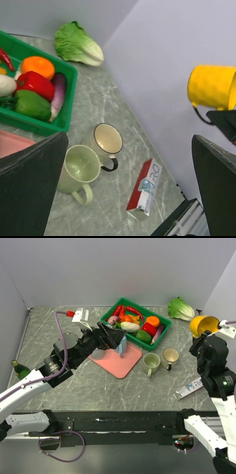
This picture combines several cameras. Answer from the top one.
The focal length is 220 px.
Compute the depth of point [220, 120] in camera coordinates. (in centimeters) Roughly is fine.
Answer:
39
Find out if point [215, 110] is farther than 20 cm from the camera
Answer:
yes
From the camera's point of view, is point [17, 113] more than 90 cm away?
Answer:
no
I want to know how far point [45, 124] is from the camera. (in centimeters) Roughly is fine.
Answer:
52
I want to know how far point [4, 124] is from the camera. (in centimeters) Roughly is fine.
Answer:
53
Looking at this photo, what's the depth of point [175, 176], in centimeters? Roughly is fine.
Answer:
82
